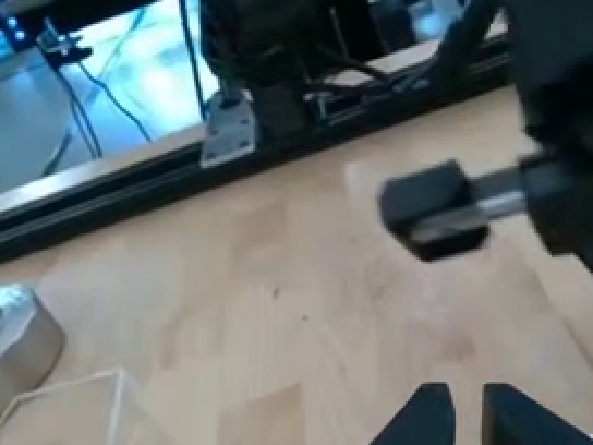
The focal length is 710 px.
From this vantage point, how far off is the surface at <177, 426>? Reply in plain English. Measured from the camera, the surface at <177, 426> is 15.2 inches away.
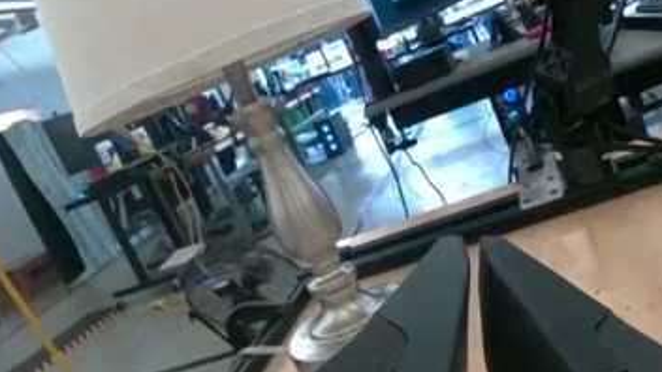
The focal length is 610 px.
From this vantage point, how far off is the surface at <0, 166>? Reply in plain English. Measured from the camera, the surface at <0, 166> is 213.4 inches away.
